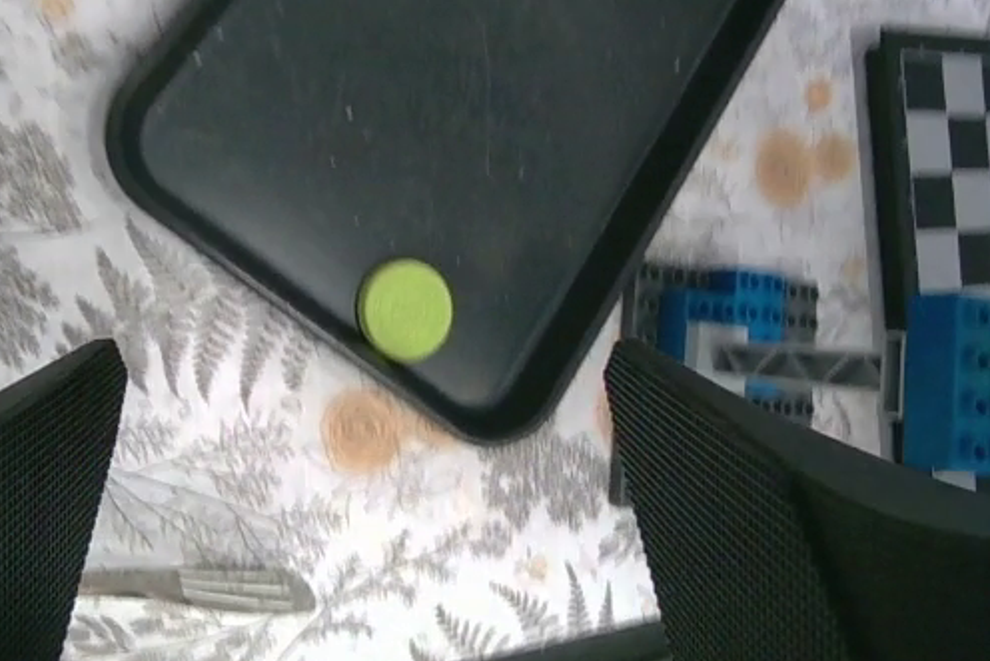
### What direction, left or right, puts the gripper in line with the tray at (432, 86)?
right

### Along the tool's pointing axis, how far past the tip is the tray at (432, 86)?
about 24 centimetres

